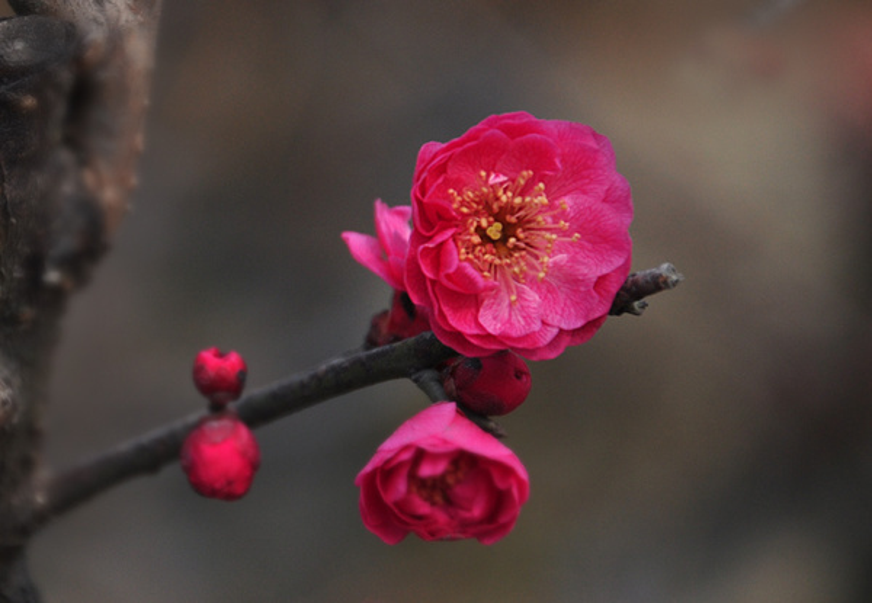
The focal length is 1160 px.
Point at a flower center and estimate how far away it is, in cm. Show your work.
Location: (509, 228)
Opposite edges: (468, 188), (547, 266)
Size in the image = √((547 - 468)² + (266 - 188)²) = 111 px
Physical size ≈ 1.2 cm
Distance from the camera = focal length · physical size / size in the image = 1160 · 1.2 / 111 = 12.5 cm
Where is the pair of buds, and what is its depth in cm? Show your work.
Location: (220, 430)
Opposite edges: (217, 347), (221, 499)
Size in the image = √((221 - 217)² + (499 - 347)²) = 152 px
Physical size ≈ 1.8 cm
Distance from the camera = focal length · physical size / size in the image = 1160 · 1.8 / 152 = 13.7 cm
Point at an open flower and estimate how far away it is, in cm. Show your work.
Location: (519, 236)
Opposite edges: (484, 355), (548, 122)
Size in the image = √((548 - 484)² + (355 - 122)²) = 242 px
Physical size ≈ 2.6 cm
Distance from the camera = focal length · physical size / size in the image = 1160 · 2.6 / 242 = 12.5 cm
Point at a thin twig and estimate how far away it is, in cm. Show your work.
Location: (279, 404)
Opposite edges: (0, 538), (680, 276)
Size in the image = √((680 - 0)² + (538 - 276)²) = 729 px
Physical size ≈ 8.7 cm
Distance from the camera = focal length · physical size / size in the image = 1160 · 8.7 / 729 = 13.8 cm
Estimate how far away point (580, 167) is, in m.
0.12
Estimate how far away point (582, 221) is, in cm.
12.7
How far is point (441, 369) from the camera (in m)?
0.13
